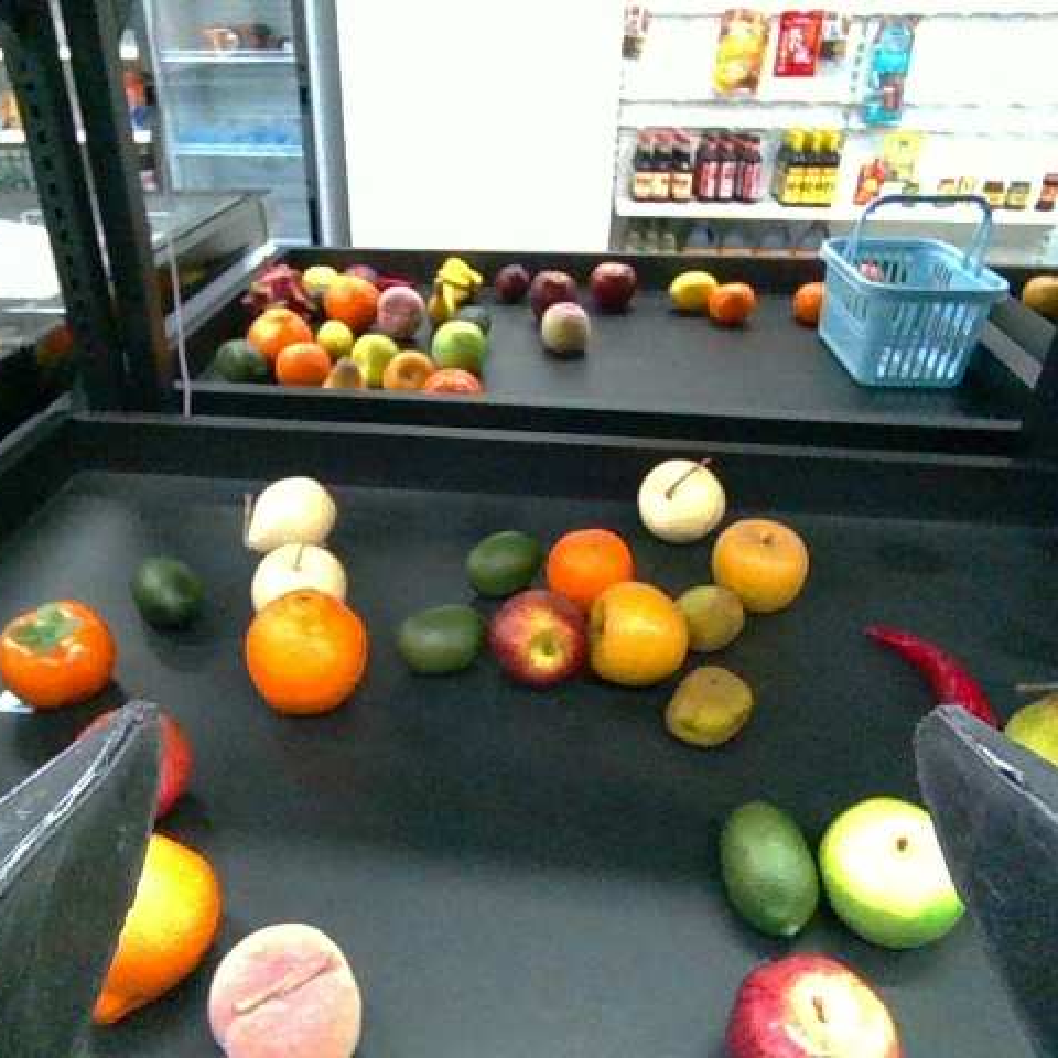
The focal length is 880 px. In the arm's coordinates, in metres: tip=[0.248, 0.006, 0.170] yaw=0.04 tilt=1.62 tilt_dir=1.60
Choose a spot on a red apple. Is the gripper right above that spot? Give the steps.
Red apple: pixel (801, 1003)
Going straight down, the gripper lands: below the picture
Offset right in the picture ≈ 0.154 m
Offset up in the picture ≈ 0.203 m
Picture right, in the arm's axes = (cos(yaw), sin(yaw)) = (cos(0.04), sin(0.04)) = (0.999, 0.040)
Picture up, in the arm's axes = (-sin(yaw), cos(yaw)) = (-0.040, 0.999)
Move = offset right * picture right + offset up * picture up = 0.154 * (0.999, 0.040) + 0.203 * (-0.040, 0.999) = (0.146, 0.209) m
Goal = tip + move = (0.248, 0.006) + (0.146, 0.209) = (0.394, 0.215) m
Distance to move = sqrt(0.146^2 + 0.209^2) = 0.255 m
Lined up (within 0.02 m)? 0.255 >= 0.02, so no
